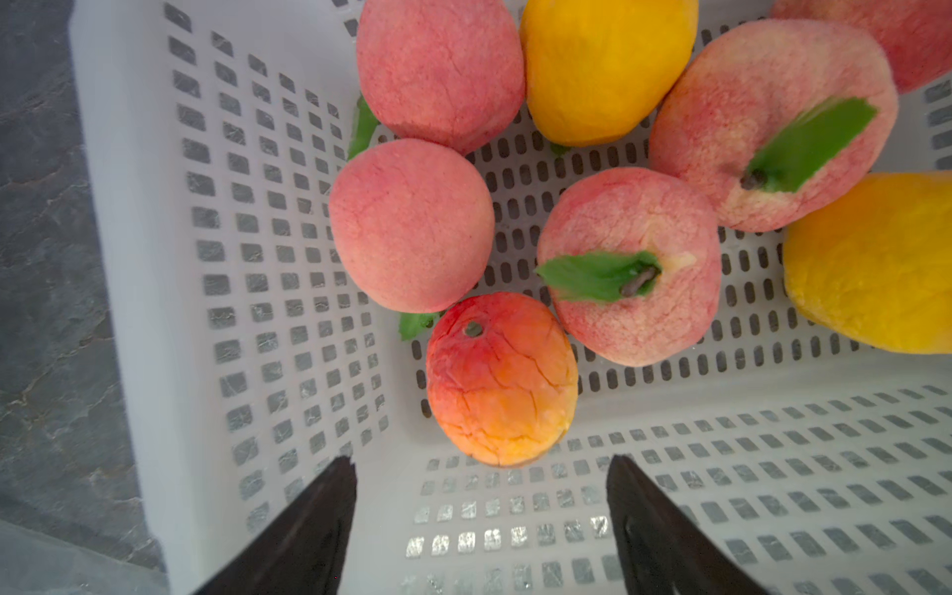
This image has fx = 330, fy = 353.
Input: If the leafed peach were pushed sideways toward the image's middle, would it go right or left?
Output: left
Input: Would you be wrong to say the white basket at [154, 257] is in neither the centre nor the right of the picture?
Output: no
